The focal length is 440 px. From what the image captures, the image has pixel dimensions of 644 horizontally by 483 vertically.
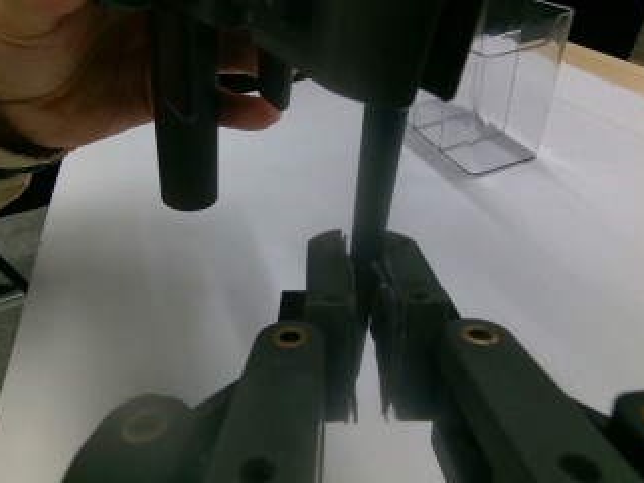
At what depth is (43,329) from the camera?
0.821 ft

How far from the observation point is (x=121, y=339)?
23.8 centimetres

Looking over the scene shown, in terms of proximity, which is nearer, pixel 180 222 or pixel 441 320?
pixel 441 320

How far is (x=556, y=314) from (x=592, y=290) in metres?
0.027

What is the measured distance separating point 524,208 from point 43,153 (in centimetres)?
26.9

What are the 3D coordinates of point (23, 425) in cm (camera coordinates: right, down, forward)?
(-14.2, 8.7, 20.5)

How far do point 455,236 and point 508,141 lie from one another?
89 millimetres

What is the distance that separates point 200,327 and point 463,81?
223 millimetres

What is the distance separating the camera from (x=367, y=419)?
0.616 ft

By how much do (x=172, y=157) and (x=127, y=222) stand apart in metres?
0.171

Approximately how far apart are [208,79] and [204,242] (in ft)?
0.486

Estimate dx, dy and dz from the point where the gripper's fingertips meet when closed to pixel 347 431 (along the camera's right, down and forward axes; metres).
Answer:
(0.002, 0.074, 0.072)

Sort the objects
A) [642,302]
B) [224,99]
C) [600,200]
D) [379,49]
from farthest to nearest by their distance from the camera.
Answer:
[600,200] > [642,302] > [224,99] > [379,49]

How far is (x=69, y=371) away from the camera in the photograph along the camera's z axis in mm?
225

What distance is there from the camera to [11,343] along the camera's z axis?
1.208m

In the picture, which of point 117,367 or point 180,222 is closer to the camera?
point 117,367

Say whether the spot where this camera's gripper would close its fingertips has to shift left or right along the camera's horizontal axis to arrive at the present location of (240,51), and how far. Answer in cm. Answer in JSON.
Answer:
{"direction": "left", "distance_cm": 4.0}

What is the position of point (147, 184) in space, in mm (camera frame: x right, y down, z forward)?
(-143, -47, 357)

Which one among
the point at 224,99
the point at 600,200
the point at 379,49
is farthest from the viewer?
the point at 600,200

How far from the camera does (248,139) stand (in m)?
0.393

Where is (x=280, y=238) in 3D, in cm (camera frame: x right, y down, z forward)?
(-2.7, -0.2, 28.6)

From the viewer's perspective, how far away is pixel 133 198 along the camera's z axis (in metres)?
0.344

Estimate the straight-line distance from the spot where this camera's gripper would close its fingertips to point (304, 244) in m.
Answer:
0.167

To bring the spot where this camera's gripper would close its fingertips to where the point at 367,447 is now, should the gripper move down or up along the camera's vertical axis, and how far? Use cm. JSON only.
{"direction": "down", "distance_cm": 7.8}

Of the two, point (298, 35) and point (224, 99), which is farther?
point (224, 99)

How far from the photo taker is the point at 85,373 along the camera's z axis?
22.3 centimetres

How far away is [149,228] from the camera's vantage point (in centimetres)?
31.0
